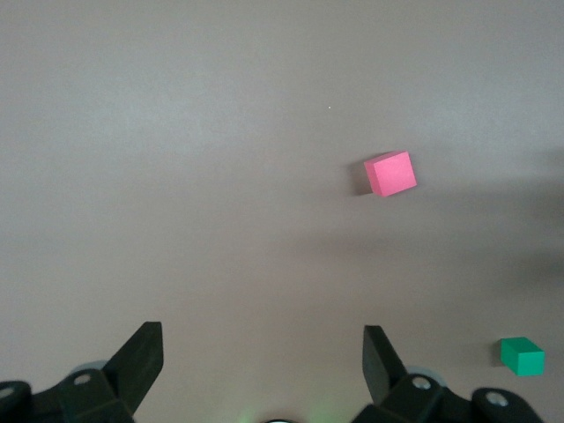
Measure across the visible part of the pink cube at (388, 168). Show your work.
Actual size ≈ 6.8 cm
Opposite edges: (384, 154), (397, 192)
Apparent size = sqrt((397 - 384)^2 + (192 - 154)^2) = 40 px
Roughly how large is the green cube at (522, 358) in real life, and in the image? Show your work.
Actual size ≈ 7.2 cm
Opposite edges: (522, 337), (522, 375)
Apparent size = 375 - 337 = 38 px
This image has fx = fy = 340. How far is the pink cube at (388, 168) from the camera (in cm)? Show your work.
Depth = focal length * actual size / apparent size = 340 * 6.8 / 40 = 57.8 cm
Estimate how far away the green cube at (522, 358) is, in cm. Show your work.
Depth = focal length * actual size / apparent size = 340 * 7.2 / 38 = 64.4 cm
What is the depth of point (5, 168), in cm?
60.1
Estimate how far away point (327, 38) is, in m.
0.573
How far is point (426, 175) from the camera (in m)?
0.621
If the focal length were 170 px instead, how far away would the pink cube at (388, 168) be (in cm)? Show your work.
Depth = focal length * actual size / apparent size = 170 * 6.8 / 40 = 28.9 cm
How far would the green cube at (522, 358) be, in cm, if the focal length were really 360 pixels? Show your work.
Depth = focal length * actual size / apparent size = 360 * 7.2 / 38 = 68.2 cm
